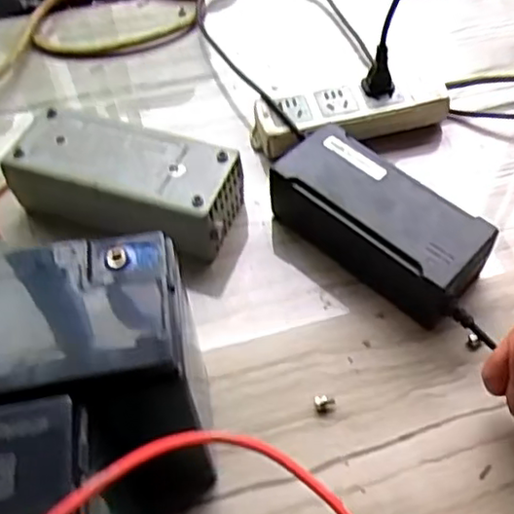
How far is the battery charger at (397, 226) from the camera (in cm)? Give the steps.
Endpoints: (286, 152), (471, 285)
Actual size ≈ 17.5 cm
Size in pixels = √((471 - 286)² + (285 - 152)²) = 228 px
Focal length ≈ 650 px
Distance = focal length × actual size / size in pixels = 650 × 17.5 / 228 = 49.9 cm
